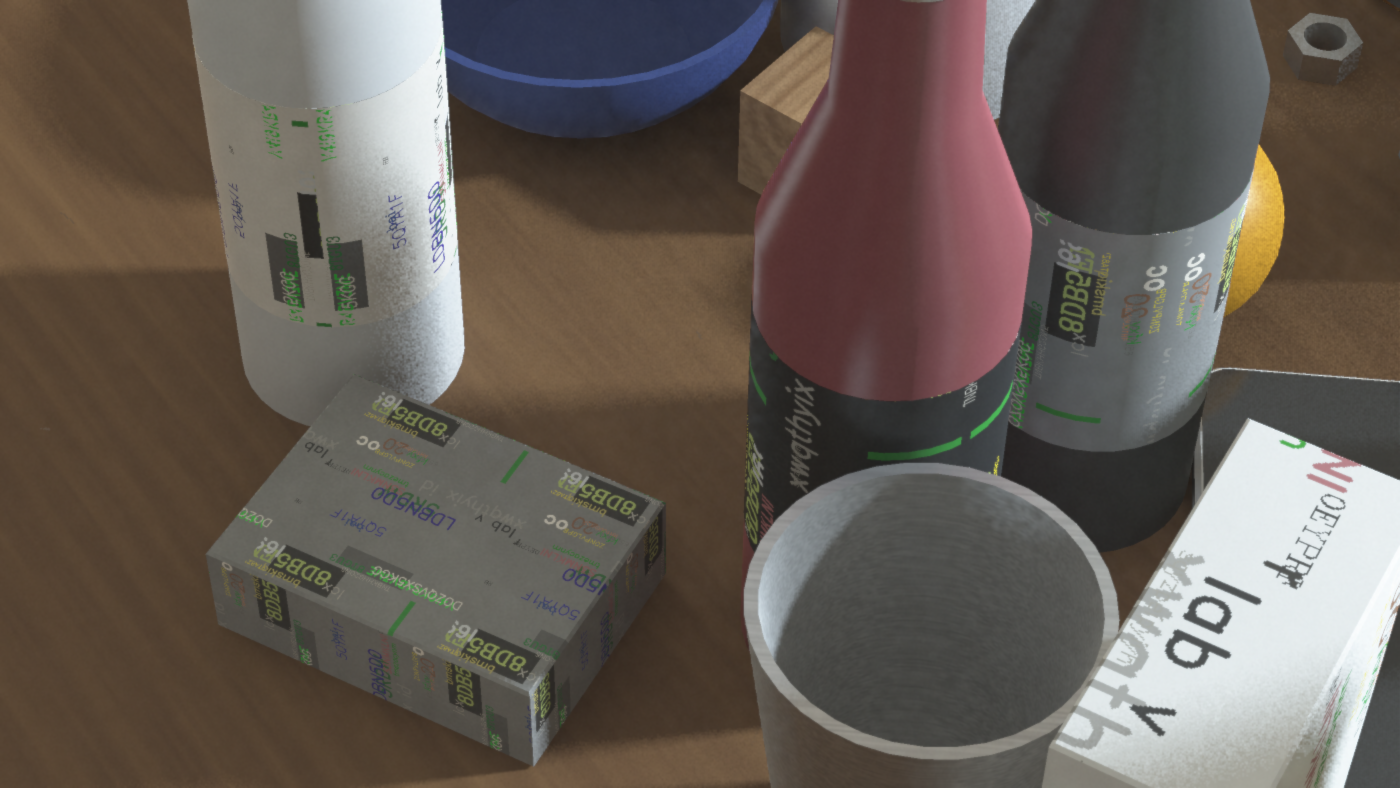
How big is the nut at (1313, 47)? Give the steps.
Actual size ≈ 2.2 cm
Edge pixels: (1285, 43), (1359, 55)
Size in pixels = √((1359 − 1285)² + (55 − 43)²) = 75 px
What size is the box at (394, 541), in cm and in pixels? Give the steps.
Actual size ≈ 9.5 cm
Edge pixels: (264, 483), (617, 642)
Size in pixels = √((617 − 264)² + (642 − 483)²) = 387 px
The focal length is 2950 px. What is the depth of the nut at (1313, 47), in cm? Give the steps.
Depth = focal length × actual size / size in pixels = 2950 × 2.2 / 75 = 86.5 cm
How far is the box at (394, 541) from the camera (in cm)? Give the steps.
Depth = focal length × actual size / size in pixels = 2950 × 9.5 / 387 = 72.4 cm
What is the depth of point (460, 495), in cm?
72.7
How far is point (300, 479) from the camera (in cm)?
73.0
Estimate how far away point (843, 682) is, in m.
0.678
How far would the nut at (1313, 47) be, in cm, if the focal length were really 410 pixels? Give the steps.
Depth = focal length × actual size / size in pixels = 410 × 2.2 / 75 = 12.0 cm
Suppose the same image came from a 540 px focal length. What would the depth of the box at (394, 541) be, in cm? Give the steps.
Depth = focal length × actual size / size in pixels = 540 × 9.5 / 387 = 13.3 cm
